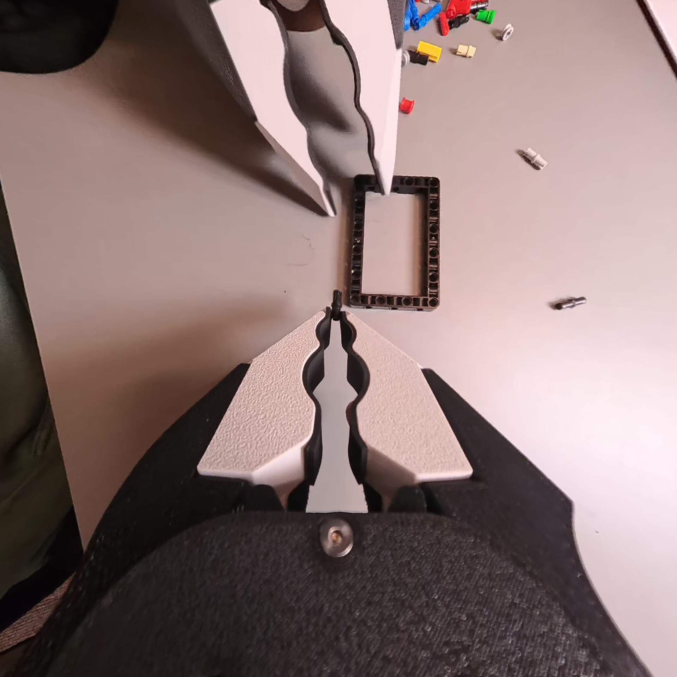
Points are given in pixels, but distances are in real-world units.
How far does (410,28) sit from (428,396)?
0.903 ft

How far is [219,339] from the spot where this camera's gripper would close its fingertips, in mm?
82

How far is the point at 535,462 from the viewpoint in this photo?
0.169m

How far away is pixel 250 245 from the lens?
0.189 m

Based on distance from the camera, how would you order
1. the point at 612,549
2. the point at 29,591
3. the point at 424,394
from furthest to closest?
the point at 29,591 > the point at 612,549 > the point at 424,394

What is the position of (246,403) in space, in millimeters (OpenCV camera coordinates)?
(-26, 19, 81)

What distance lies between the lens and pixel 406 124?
19.8 centimetres

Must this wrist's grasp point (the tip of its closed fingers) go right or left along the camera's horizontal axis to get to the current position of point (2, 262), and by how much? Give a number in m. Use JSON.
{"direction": "left", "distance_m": 0.242}

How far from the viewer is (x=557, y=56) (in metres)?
0.203

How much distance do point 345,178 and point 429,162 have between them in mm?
59

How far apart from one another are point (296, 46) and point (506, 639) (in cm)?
30.9

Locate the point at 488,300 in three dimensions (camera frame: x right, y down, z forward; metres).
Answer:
(0.096, -0.024, 0.182)

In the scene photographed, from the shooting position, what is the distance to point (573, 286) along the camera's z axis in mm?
183

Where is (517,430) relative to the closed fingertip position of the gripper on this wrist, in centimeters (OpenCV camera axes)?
(10.9, 7.0, 1.9)

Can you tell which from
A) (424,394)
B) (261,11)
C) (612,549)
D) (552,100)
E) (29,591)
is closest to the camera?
(424,394)

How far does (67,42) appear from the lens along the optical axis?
0.198m

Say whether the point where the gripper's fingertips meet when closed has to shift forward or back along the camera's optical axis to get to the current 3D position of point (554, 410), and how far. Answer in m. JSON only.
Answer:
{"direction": "forward", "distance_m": 0.021}

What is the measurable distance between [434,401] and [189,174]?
21.7 cm

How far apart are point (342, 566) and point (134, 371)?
0.187 meters

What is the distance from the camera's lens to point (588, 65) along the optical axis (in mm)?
202

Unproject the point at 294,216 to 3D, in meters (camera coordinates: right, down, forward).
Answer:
(-0.030, -0.082, 0.191)

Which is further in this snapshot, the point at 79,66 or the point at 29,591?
the point at 29,591

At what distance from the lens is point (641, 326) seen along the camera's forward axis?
0.179m

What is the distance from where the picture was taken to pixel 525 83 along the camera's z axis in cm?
20.1

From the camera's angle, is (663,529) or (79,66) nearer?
(663,529)

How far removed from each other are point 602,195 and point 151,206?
30.4 centimetres

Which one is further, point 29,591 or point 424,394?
point 29,591
